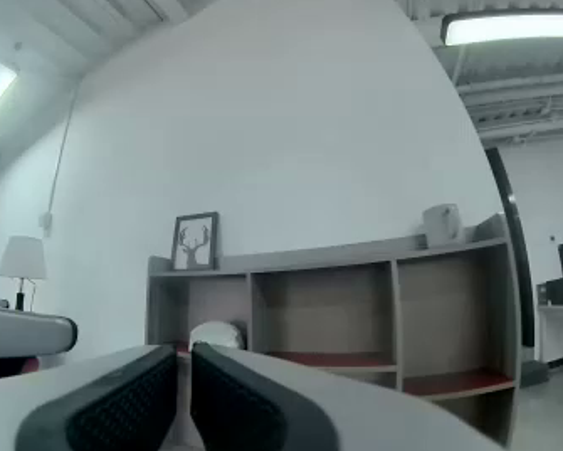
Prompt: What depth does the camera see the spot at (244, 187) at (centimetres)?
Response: It's 83.0 cm away.

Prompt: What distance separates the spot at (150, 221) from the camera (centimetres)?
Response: Maybe 89.0 cm.

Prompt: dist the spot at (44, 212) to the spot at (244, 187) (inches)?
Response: roughly 53.1 in

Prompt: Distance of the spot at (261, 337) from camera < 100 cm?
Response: yes

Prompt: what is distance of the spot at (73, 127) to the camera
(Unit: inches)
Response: The depth is 51.1 in.

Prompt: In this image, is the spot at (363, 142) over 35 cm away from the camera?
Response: yes

